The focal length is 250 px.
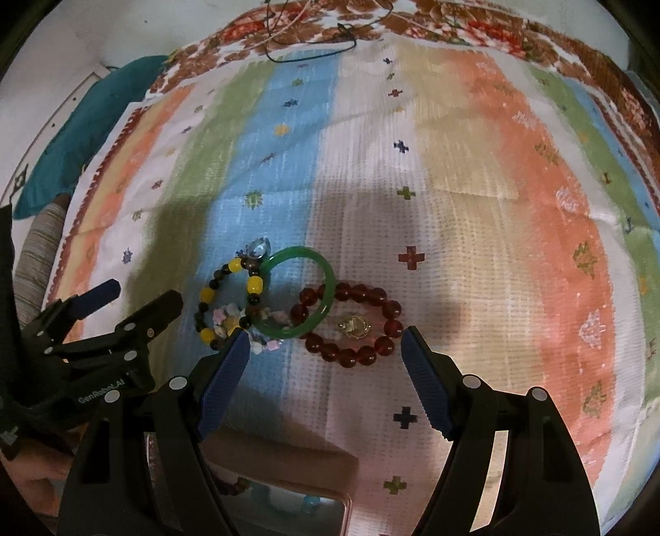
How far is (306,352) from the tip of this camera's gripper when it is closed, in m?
0.054

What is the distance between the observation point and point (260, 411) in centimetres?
16.5

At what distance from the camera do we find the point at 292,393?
0.167m

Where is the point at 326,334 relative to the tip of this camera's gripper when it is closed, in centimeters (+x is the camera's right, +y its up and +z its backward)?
(-0.3, -0.9, -4.8)

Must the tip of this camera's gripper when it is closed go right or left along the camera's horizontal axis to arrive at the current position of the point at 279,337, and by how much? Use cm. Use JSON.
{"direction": "left", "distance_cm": 3.6}

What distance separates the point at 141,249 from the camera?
0.815 ft

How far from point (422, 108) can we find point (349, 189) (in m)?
0.155

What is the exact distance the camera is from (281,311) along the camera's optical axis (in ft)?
0.619

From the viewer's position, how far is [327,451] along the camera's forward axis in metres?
0.148

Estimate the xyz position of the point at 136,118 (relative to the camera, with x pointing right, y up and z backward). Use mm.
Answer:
(-523, 410, -446)

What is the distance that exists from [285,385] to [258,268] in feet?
0.311

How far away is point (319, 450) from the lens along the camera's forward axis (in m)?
0.149

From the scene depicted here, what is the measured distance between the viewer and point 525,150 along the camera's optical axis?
0.201 meters

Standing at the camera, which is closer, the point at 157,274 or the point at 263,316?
the point at 263,316

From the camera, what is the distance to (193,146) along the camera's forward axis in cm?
30.3

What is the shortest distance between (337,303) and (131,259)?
0.262 meters

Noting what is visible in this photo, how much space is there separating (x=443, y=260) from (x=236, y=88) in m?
0.437

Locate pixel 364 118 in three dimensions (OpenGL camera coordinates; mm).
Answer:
(40, 170, -246)

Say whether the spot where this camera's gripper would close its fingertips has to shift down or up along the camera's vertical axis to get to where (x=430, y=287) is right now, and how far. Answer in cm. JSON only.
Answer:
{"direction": "up", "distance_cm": 2.3}

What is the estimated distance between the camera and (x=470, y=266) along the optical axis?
17.2 cm

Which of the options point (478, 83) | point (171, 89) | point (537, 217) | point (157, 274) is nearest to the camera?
point (537, 217)

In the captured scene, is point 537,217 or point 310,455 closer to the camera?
point 310,455

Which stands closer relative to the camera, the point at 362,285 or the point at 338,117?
the point at 362,285

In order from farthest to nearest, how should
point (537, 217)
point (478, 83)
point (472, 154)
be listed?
point (478, 83), point (472, 154), point (537, 217)

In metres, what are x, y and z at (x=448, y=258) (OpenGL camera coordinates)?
(0.090, 0.009, -0.177)

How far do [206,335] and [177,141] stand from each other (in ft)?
1.070

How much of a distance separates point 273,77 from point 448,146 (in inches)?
12.65
